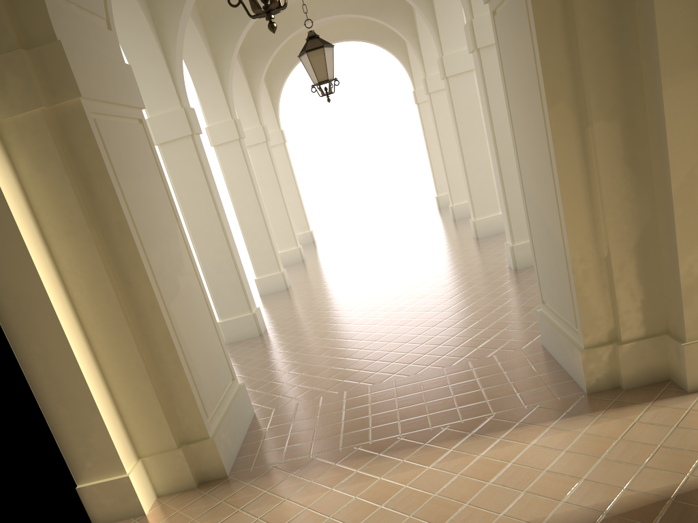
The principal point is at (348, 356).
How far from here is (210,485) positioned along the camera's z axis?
5.80 meters

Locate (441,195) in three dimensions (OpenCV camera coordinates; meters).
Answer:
(3.26, -5.71, 21.08)

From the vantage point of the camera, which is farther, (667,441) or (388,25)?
(388,25)

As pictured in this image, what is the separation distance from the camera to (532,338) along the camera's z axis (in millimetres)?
7130

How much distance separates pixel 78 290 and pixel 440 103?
13954mm

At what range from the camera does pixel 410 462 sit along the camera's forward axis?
5.19 m

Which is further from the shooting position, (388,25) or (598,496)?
(388,25)

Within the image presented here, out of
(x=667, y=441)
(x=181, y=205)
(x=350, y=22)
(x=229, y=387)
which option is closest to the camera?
(x=667, y=441)

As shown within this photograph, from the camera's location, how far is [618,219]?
4917 millimetres

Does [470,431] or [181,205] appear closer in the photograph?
[470,431]

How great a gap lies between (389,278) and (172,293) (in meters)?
7.29

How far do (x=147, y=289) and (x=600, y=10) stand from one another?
168 inches

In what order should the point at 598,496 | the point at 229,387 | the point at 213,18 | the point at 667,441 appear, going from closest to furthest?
the point at 598,496 < the point at 667,441 < the point at 229,387 < the point at 213,18

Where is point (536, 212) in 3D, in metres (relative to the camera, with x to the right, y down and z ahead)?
(1.85, -1.42, 5.90)

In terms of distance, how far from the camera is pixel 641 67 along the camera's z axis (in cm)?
454

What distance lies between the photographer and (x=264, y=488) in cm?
544

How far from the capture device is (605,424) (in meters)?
4.91

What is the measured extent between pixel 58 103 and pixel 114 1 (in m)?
5.18

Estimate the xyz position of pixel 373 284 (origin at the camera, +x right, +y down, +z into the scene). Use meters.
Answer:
(0.50, -1.48, 12.31)

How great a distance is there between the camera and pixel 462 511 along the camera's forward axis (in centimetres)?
433

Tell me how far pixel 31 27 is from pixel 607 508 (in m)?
5.55

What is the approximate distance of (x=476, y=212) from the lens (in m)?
13.8

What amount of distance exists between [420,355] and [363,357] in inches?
34.7
